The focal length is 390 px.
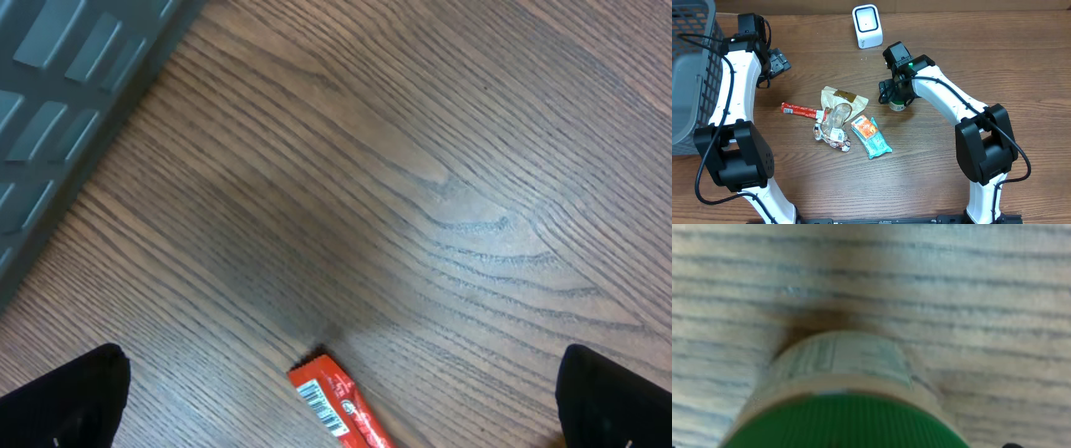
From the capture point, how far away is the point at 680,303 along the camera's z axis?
13.4cm

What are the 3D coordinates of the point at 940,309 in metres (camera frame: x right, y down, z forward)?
(0.024, -0.009, 0.139)

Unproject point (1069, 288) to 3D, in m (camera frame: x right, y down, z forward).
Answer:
(0.068, -0.017, 0.139)

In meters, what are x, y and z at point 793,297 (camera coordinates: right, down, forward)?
(-0.028, -0.014, 0.135)

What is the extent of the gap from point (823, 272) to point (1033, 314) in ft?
0.245

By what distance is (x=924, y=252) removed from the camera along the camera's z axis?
0.134 metres

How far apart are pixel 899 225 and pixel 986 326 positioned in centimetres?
4.7

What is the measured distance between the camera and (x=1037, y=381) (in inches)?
5.78

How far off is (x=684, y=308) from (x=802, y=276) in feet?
0.146

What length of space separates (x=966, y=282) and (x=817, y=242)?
0.174 feet

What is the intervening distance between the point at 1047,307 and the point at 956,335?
0.033 metres

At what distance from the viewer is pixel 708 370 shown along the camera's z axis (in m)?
0.140

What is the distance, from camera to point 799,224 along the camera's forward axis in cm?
12.9

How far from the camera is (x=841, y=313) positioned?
0.138 m

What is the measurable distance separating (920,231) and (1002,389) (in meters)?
0.064

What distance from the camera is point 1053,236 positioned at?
135 mm

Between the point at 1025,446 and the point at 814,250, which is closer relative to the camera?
the point at 814,250

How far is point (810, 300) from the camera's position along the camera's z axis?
0.446 feet

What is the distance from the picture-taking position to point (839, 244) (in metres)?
0.132
